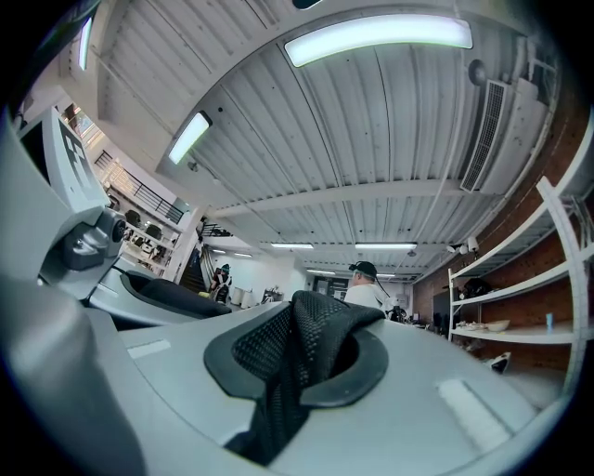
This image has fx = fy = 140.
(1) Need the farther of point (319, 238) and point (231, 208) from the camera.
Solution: I'd go with point (319, 238).
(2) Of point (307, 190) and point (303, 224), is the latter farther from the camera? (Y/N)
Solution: Y.
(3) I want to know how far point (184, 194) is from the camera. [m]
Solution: 2.94 metres.
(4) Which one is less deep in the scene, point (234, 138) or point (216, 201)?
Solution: Point (234, 138) sits closer.
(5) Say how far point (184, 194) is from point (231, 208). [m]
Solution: The distance is about 1.34 metres.
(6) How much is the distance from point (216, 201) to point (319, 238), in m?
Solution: Approximately 2.95 metres.
